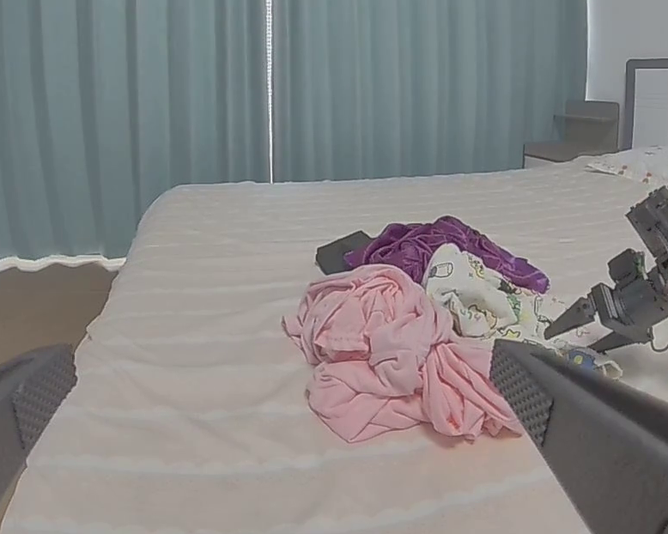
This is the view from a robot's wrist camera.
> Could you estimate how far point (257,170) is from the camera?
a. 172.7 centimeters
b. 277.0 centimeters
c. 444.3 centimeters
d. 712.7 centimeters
a
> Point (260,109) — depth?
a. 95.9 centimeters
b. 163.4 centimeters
b
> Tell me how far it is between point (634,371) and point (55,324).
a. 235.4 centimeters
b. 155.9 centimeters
b
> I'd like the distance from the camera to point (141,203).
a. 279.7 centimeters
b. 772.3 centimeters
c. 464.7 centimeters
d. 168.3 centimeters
d
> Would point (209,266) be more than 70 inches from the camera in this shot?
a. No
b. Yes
a
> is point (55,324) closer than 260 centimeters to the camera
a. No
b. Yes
b
